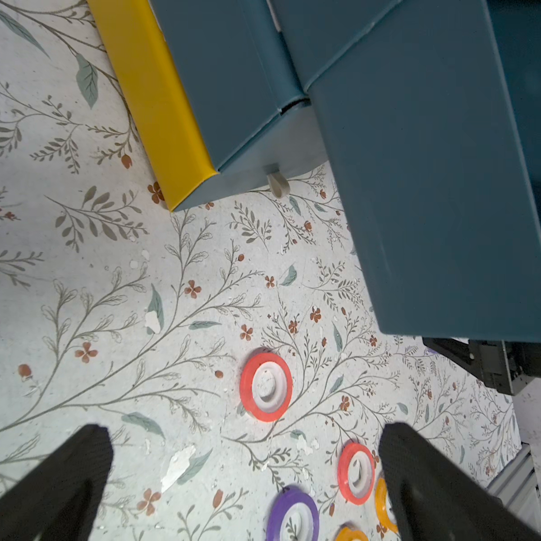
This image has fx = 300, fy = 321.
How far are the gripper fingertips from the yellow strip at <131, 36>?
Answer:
23.4 centimetres
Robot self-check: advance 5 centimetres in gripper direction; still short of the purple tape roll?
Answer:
Yes
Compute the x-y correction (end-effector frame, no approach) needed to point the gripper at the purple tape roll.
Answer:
Right by 3.6 centimetres, then down by 20.5 centimetres
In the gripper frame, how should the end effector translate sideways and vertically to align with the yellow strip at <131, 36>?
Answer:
Left by 8.0 centimetres, then up by 12.6 centimetres
